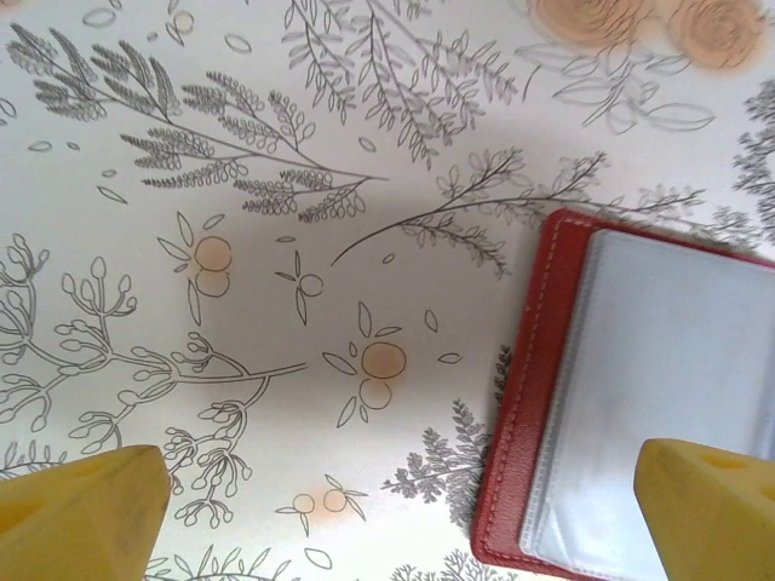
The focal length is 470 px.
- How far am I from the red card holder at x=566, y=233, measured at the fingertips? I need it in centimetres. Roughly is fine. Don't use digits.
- eight centimetres
